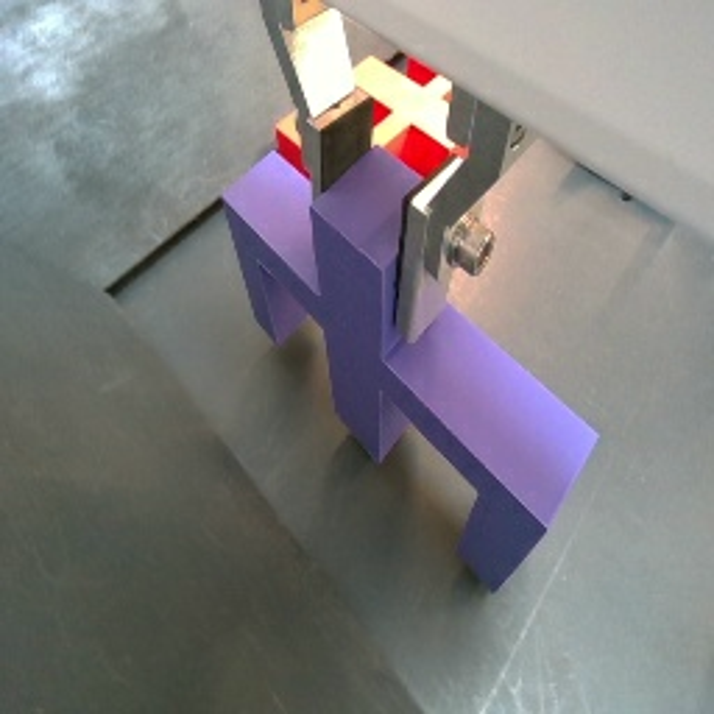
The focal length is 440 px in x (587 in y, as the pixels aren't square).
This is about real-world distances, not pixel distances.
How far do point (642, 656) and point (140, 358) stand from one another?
25.2 cm

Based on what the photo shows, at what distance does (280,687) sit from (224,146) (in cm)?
25.9

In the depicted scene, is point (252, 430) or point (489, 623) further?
point (252, 430)

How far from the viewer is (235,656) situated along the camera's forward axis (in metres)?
0.134

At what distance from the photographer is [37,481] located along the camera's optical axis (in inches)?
5.50

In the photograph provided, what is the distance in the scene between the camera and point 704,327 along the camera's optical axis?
240 millimetres

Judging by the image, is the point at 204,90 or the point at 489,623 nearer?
the point at 489,623

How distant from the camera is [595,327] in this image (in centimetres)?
24.4

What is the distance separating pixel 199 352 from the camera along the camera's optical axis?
25.2 centimetres

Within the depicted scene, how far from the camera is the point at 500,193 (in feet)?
0.978

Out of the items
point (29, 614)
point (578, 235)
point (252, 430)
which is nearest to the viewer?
point (29, 614)

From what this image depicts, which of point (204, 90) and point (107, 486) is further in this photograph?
point (204, 90)

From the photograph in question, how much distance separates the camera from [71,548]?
0.129 meters

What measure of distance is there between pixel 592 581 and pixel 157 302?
25.8 cm

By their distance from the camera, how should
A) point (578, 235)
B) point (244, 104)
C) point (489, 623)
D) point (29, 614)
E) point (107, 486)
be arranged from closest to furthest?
point (29, 614)
point (107, 486)
point (489, 623)
point (578, 235)
point (244, 104)

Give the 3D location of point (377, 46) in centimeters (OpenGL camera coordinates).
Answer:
(2.5, 19.7, -36.3)

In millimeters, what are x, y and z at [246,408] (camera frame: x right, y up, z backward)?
(-54, -19, -233)

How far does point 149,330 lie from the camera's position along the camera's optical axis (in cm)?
26.0

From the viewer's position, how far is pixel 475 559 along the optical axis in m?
0.180

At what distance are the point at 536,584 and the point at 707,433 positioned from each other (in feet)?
0.357

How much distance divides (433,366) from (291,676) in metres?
0.091

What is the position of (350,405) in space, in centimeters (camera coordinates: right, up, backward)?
(0.1, -1.6, -20.5)
